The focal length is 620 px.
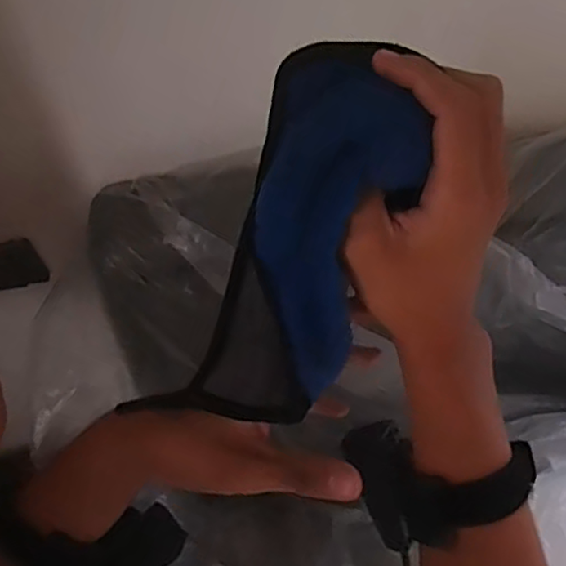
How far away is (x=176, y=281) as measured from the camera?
590 mm

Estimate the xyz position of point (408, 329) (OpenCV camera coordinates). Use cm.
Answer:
(6.2, 2.3, 30.6)

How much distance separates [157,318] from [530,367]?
42.8 cm

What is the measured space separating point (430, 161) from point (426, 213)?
2.3 cm

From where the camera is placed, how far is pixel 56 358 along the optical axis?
27.54 inches

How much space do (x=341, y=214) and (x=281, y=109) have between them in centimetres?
6.5

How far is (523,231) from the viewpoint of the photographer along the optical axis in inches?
23.20

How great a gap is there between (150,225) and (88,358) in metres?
0.213

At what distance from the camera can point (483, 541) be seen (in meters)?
0.329

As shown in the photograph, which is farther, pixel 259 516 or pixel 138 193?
pixel 259 516

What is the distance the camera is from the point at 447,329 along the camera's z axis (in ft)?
0.997

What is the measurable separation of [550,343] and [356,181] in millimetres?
494

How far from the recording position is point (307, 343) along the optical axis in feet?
0.997

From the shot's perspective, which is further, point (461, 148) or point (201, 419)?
point (201, 419)

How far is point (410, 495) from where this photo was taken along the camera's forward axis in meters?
0.326

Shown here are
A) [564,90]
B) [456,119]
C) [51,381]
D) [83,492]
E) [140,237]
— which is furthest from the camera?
[51,381]

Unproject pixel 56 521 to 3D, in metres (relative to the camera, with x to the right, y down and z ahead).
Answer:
(-0.126, 0.132, 0.361)

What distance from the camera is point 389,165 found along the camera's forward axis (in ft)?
0.868

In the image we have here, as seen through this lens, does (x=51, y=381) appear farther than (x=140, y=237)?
Yes

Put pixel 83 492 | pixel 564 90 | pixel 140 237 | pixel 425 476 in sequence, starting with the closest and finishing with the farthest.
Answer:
1. pixel 425 476
2. pixel 83 492
3. pixel 140 237
4. pixel 564 90

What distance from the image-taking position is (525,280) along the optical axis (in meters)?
0.574

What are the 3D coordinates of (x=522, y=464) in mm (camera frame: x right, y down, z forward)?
(128, 96, 329)

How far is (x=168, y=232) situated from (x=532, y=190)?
1.152 ft
